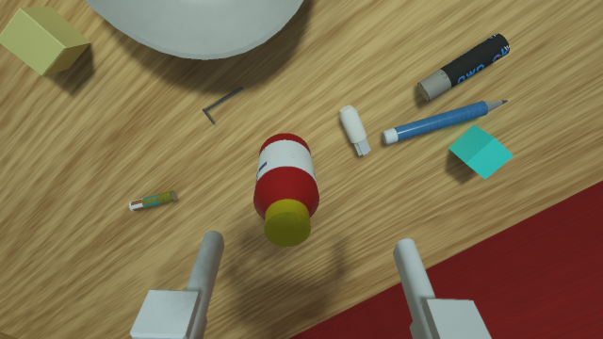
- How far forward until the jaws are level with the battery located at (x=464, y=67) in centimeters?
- Around 12.5 centimetres to go.
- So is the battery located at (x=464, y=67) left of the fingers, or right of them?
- The answer is right.
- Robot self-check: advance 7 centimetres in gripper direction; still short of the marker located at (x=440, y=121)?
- yes
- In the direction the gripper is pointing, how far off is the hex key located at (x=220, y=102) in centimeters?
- 12.3 centimetres from the fingertips.
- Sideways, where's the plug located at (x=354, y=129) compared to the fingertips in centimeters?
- Estimate: 4.0 centimetres right.
